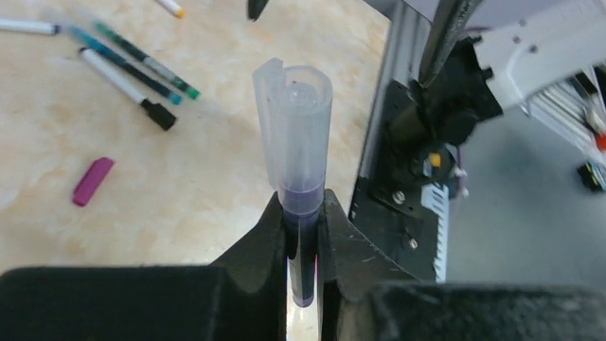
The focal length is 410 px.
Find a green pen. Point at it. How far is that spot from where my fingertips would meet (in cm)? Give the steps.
Where the fingertips would meet: pixel (305, 199), depth ≈ 14.9 cm
Green pen: pixel (85, 17), depth ≈ 38.6 cm
Ahead = object depth - fingertip depth = 38.6 - 14.9 = 23.7 cm
Right of the fingertips ≈ -20.9 cm
Down from the fingertips ≈ -14.1 cm
Straight-line distance = sqrt(ahead^2 + right^2 + down^2) = sqrt(23.7^2 + (-20.9)^2 + (-14.1)^2) = 34.6 cm
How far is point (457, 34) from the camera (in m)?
0.163
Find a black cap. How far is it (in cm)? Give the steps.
Position in the image: (158, 112)
Edges: (145, 99), (171, 126)
Apparent span = sqrt((171 - 145)^2 + (126 - 99)^2) = 37 px
Real span ≈ 3.4 cm
Distance from the camera = focal length * real span / apparent span = 410 * 3.4 / 37 = 37.7 cm
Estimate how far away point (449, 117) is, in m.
0.411
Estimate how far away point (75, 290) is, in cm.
3.5
